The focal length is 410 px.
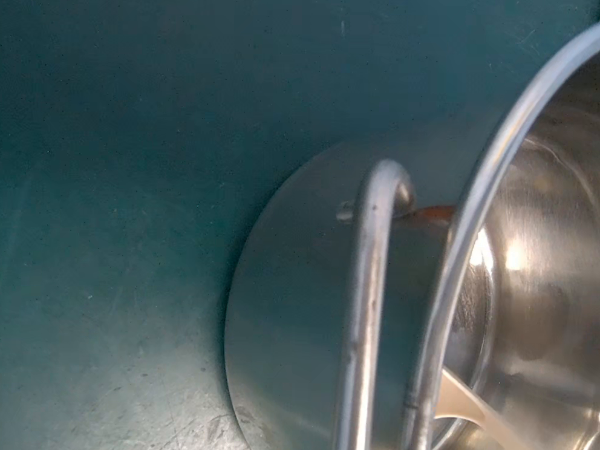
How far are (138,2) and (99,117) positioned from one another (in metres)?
0.056

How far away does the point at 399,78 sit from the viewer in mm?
286

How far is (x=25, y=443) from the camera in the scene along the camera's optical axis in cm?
19.9

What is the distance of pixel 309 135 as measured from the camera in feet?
0.839

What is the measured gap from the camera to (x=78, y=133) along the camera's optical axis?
204 millimetres

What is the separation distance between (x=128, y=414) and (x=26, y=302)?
7.1 centimetres

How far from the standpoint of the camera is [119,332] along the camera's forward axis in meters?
0.214

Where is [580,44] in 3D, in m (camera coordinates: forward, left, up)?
(0.105, -0.076, 0.046)

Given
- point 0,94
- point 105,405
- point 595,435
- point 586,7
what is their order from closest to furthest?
1. point 0,94
2. point 105,405
3. point 595,435
4. point 586,7

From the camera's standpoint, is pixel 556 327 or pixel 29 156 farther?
pixel 556 327

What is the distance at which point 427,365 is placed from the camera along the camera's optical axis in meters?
0.088

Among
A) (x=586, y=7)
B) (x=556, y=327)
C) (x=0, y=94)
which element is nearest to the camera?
(x=0, y=94)

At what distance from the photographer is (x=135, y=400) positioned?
21.8 centimetres

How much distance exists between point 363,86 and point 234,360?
7.07 inches

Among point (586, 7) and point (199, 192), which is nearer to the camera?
point (199, 192)

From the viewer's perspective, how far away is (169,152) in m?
0.221

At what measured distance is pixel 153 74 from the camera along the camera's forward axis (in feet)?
0.710

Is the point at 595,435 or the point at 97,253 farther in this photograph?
the point at 595,435

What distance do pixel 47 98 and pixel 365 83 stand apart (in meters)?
0.176

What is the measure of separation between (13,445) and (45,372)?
0.033 metres

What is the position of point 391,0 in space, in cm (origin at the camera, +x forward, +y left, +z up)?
(28.0, -6.4, 14.2)

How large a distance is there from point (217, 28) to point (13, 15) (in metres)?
0.087

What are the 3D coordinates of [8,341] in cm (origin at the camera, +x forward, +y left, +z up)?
(19.5, 12.8, -5.0)
